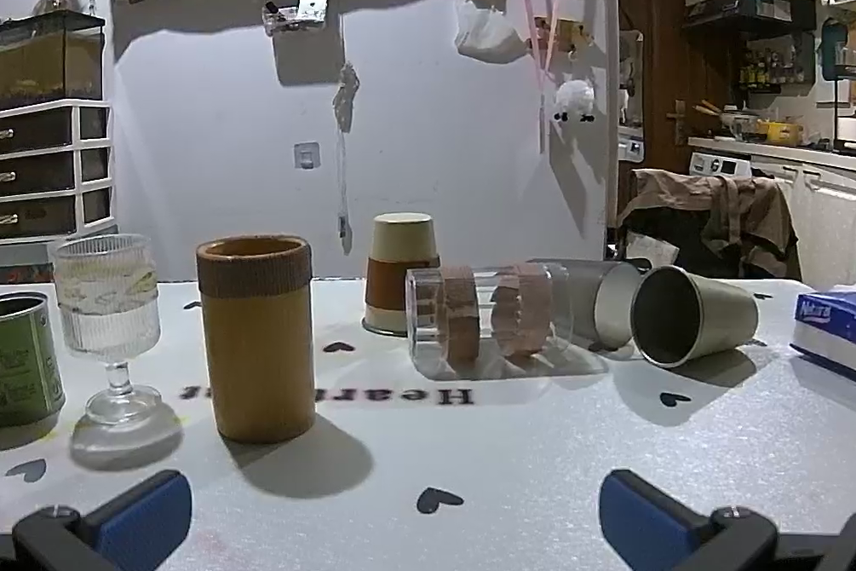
Q1. Suppose the brown cup at [251, 278] moved straight down the image without any sideways drift. Would it end up in the left half of the frame?
A1. Yes.

Q2. Held up as a printed transparency and seen from its reverse side, which side of the grey metal cup at [686, 316] would the brown cup at [251, 278] be on, right or left?
A2. Right.

Q3. If something struck the grey metal cup at [686, 316] on its right as seen in the photo, would the grey metal cup at [686, 316] move toward the edge or the middle of the frame?
A3. The middle.

